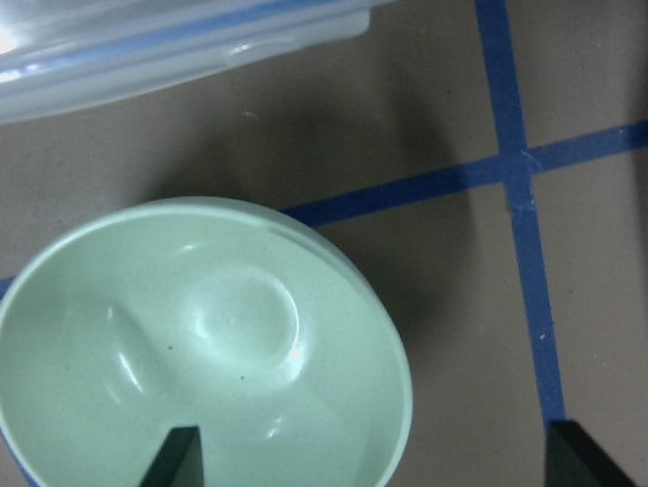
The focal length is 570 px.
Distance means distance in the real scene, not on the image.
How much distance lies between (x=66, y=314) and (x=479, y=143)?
0.160 metres

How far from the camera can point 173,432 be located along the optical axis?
0.140m

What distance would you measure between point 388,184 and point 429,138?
2.3 cm

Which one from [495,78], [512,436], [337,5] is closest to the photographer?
[337,5]

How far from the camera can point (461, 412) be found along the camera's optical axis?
9.79 inches

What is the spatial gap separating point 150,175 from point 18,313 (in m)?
0.066

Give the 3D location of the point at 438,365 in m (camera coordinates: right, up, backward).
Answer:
(0.048, -0.052, -0.240)

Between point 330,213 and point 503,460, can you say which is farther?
point 503,460

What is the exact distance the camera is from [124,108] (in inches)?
8.05

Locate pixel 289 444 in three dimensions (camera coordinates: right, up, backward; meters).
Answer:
(-0.014, -0.080, -0.228)

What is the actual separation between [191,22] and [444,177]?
0.388ft

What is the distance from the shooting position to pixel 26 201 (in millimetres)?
219

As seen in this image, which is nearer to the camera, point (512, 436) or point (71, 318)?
point (71, 318)

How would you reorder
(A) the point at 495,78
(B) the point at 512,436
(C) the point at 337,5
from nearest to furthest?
1. (C) the point at 337,5
2. (A) the point at 495,78
3. (B) the point at 512,436

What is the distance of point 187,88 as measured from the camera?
201mm

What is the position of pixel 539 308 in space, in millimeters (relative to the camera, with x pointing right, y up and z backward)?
(87, -26, -229)

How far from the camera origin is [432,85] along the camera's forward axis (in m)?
0.198

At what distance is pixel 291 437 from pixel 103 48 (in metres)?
0.165

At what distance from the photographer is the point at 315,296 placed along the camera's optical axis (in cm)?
21.0

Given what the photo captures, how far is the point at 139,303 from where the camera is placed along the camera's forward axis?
0.735 ft

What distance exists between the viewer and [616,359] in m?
0.237

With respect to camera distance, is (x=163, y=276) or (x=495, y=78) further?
(x=163, y=276)
